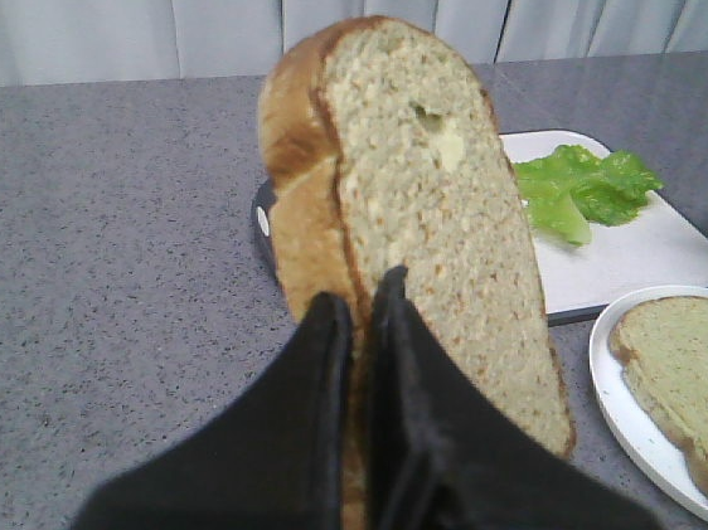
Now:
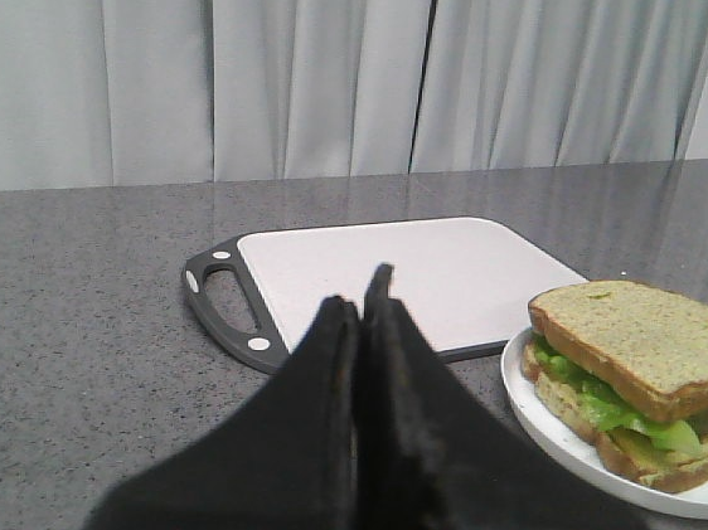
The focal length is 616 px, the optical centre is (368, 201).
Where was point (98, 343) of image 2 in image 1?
[171, 286]
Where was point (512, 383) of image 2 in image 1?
[598, 362]
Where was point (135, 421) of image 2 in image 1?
[209, 386]
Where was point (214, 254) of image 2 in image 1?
hidden
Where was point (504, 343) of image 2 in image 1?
[592, 312]
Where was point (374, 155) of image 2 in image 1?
[458, 43]
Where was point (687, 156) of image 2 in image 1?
out of view
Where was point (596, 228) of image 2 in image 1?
[706, 147]
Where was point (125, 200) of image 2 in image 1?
[192, 98]
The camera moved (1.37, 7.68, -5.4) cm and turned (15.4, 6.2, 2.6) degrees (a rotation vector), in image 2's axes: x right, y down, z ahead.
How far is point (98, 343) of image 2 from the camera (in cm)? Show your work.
Match in image 1: (171, 286)
Lens distortion: small
With the camera's turn undone = (171, 286) rotated by (-15.4, -6.2, -2.6) degrees = (83, 486)
Disparity in y = 486 − 343 = 143 px
Pixels from centre = 486 − 201 = 285 px
Depth = (focal length × move down − pixels from centre × move ahead) / disparity = (616 × 7.68 − 285 × (-5.4)) / 143 = (4730.88 − (-1539)) / 143 = 6269.88 / 143 = 43.8 cm
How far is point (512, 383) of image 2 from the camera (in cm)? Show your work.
Match in image 1: (598, 362)
Lens distortion: small
With the camera's turn undone = (598, 362) rotated by (-15.4, -6.2, -2.6) degrees = (557, 537)
Disparity in y = 537 − 383 = 154 px
Pixels from centre = 537 − 201 = 336 px
Depth = (focal length × move down − pixels from centre × move ahead) / disparity = (616 × 7.68 − 336 × (-5.4)) / 154 = (4730.88 − (-1814.4)) / 154 = 6545.28 / 154 = 42.5 cm
